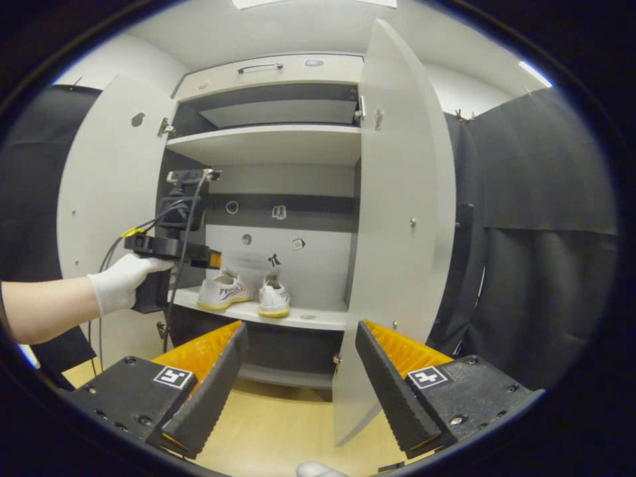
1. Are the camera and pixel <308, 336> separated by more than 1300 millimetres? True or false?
False.
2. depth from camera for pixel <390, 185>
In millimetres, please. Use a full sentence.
Looking through the camera, pixel <390, 185> is about 220 millimetres away.
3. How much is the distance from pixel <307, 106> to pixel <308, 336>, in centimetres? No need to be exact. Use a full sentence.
From pixel <307, 106> to pixel <308, 336> it is 83 centimetres.
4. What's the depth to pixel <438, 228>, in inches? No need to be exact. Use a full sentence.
Pixel <438, 228> lies at roughly 5 inches from the camera.
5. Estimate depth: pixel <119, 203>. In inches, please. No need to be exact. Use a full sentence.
Seen from the camera, pixel <119, 203> lies at a depth of 11 inches.
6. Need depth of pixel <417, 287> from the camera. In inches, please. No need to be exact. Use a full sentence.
Pixel <417, 287> is at a depth of 6 inches.
